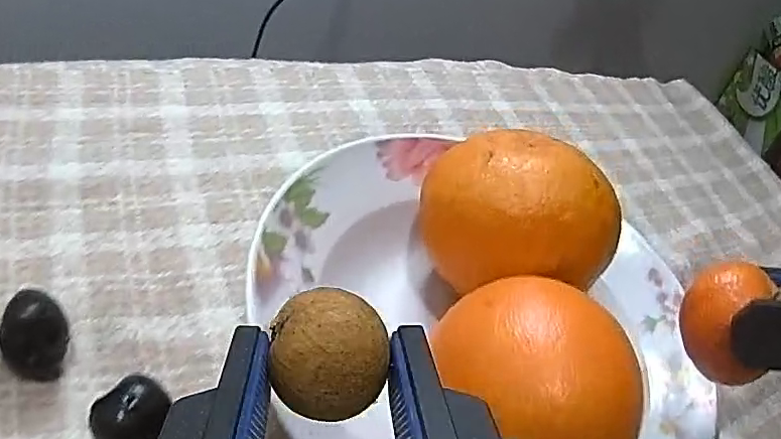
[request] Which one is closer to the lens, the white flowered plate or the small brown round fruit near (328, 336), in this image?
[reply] small brown round fruit
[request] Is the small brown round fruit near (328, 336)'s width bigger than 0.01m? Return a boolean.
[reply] true
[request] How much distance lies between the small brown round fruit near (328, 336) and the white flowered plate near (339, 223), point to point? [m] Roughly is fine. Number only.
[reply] 0.11
